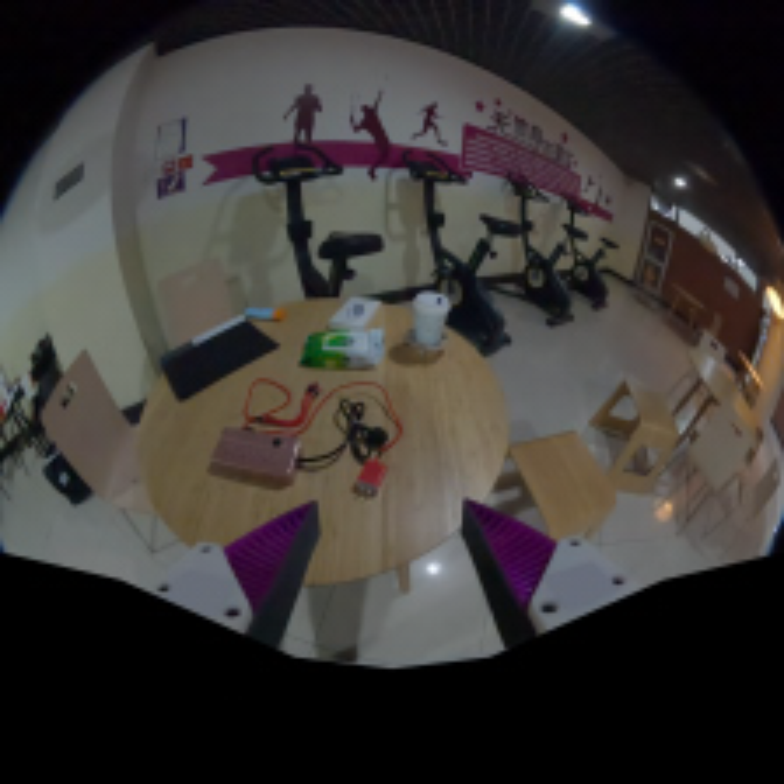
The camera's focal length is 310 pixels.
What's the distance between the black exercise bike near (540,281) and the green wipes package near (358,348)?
about 3023mm
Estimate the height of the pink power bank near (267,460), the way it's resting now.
about 32mm
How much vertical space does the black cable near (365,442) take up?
about 30mm
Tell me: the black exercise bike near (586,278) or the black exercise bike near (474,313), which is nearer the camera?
the black exercise bike near (474,313)
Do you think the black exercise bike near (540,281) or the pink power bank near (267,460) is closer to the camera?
the pink power bank
